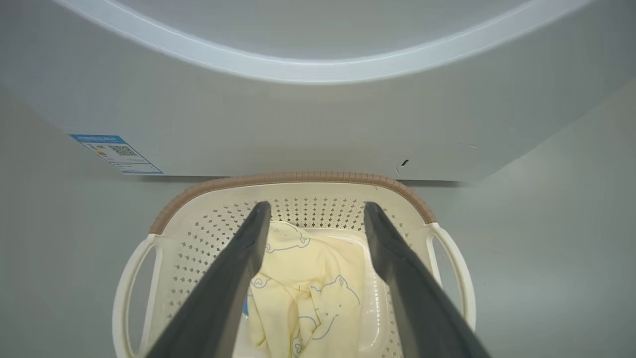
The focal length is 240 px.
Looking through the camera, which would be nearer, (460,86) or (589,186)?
(460,86)

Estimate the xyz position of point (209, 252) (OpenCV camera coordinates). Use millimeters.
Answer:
(-146, 107, 330)

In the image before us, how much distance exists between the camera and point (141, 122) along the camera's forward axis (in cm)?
25.8

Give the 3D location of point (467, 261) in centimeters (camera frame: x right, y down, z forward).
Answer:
(23.4, 13.8, 37.5)

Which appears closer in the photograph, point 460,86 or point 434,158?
point 460,86

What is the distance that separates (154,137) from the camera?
28.6 centimetres

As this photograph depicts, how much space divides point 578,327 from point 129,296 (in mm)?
579

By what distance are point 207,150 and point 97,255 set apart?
25.0 cm

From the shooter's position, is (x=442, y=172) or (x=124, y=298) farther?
(x=442, y=172)

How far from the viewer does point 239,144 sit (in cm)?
29.9

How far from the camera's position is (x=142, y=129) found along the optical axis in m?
0.269

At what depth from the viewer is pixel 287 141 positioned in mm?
292

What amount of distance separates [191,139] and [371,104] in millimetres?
211

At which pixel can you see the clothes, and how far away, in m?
[313, 278], 0.314 m

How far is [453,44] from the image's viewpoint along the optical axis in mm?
188

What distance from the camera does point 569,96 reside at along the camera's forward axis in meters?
0.218

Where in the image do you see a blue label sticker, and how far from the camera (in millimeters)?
(117, 152), 316 millimeters

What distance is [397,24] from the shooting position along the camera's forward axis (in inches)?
7.10

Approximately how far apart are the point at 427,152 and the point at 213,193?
265 millimetres
